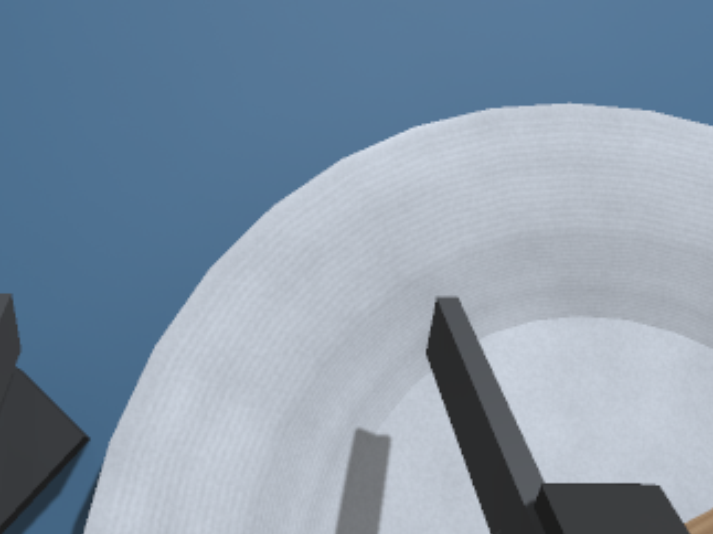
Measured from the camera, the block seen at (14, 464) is 11.7 centimeters away.
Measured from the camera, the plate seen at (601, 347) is 15.8 centimeters away.
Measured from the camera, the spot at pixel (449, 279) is 14.8 centimeters away.
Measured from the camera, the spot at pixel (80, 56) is 15.1 centimeters away.
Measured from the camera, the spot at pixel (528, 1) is 18.4 centimeters away.
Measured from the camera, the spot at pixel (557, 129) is 15.7 centimeters away.
